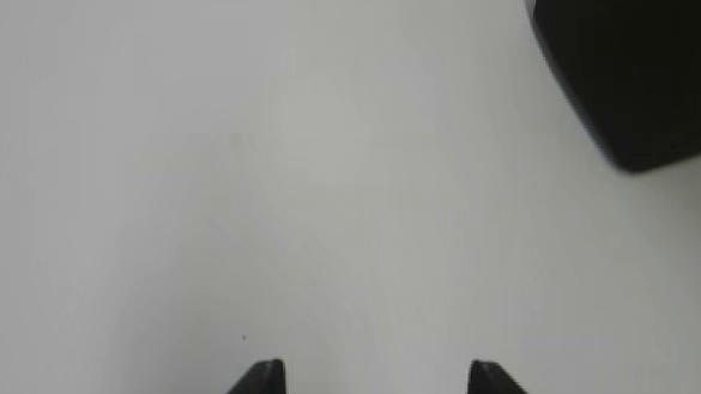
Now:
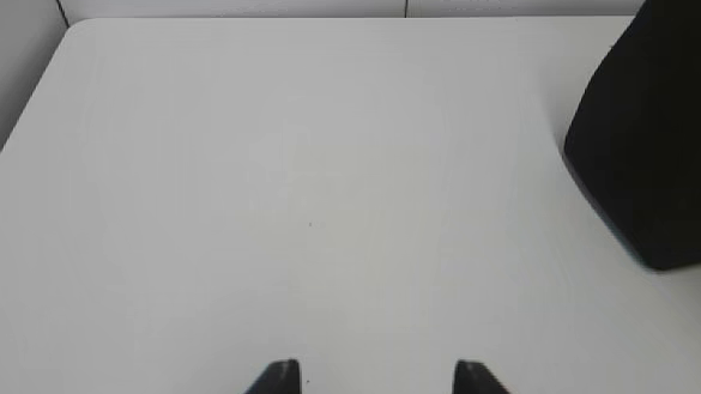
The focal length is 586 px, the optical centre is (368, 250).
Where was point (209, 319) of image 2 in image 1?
[103, 314]
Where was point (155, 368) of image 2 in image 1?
[43, 384]
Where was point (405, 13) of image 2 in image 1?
out of view
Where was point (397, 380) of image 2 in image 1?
[330, 373]
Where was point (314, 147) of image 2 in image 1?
[220, 67]
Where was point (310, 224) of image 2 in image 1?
[221, 176]
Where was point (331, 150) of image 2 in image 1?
[241, 69]
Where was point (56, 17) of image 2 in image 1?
out of view
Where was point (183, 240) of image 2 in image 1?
[64, 209]
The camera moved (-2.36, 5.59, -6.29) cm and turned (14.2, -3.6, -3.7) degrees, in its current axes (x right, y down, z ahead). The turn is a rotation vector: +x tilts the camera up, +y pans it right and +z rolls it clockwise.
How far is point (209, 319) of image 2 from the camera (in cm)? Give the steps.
Same point in image 1: (103, 314)
Lens distortion: small
With the camera's turn undone = (103, 314) rotated by (-14.2, 3.6, 3.7) degrees = (125, 447)
Disparity in y = 447 − 319 = 128 px
Pixels from centre = 447 − 250 = 197 px
Depth = (focal length × move down − pixels from centre × move ahead) / disparity = (586 × 5.59 − 197 × (-6.29)) / 128 = (3275.74 − (-1239.13)) / 128 = 4514.87 / 128 = 35.3 cm
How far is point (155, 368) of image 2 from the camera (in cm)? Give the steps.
Same point in image 1: (43, 384)
Lens distortion: small
With the camera's turn undone = (43, 384) rotated by (-14.2, 3.6, 3.7) degrees = (51, 519)
Disparity in y = 519 − 368 = 151 px
Pixels from centre = 519 − 250 = 269 px
Depth = (focal length × move down − pixels from centre × move ahead) / disparity = (586 × 5.59 − 269 × (-6.29)) / 151 = (3275.74 − (-1692.01)) / 151 = 4967.75 / 151 = 32.9 cm
